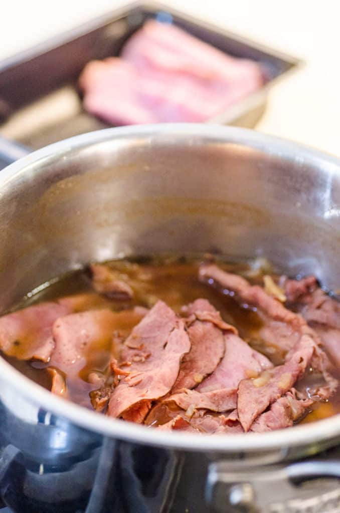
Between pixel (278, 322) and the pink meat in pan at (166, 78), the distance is 32 centimeters.
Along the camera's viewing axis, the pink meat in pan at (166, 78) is 95 centimeters out.
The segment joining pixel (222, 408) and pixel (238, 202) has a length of 17 centimeters.
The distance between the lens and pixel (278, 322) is 73 centimeters.
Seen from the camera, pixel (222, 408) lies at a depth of 66 centimeters.
